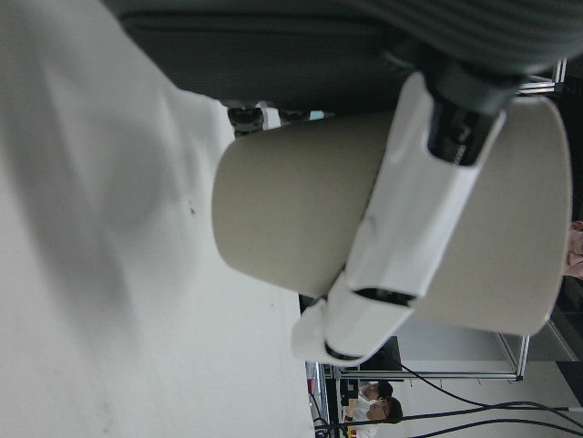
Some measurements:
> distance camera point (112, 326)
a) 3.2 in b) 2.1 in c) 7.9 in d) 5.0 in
c) 7.9 in
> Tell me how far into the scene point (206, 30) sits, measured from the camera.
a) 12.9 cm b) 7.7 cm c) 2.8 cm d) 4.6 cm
b) 7.7 cm
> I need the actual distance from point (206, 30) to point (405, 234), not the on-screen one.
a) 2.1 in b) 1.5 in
a) 2.1 in
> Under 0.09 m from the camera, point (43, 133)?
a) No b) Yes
a) No
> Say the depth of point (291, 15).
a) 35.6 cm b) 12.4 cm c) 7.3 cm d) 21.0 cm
c) 7.3 cm
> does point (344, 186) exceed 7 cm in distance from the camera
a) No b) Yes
b) Yes
